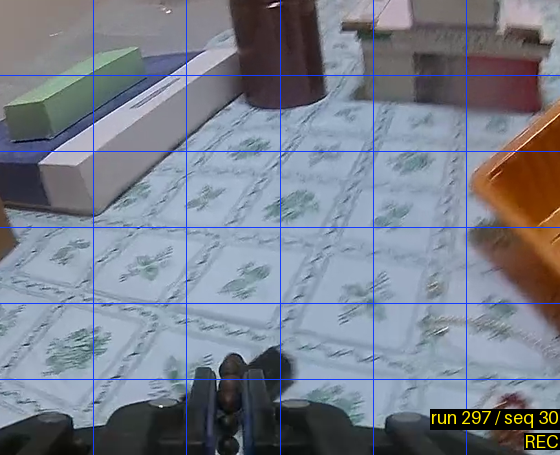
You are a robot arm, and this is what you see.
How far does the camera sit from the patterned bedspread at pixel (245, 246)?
399 mm
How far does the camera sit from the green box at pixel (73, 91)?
540 mm
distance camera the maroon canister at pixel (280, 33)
598 mm
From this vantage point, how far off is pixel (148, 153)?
535 mm
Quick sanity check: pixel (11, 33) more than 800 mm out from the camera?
Yes
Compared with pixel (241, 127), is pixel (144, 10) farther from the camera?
Yes
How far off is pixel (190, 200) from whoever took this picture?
474 mm
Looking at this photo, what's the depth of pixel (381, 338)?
302 mm
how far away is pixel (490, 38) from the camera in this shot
516 mm
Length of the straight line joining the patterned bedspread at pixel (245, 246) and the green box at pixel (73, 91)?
303 mm
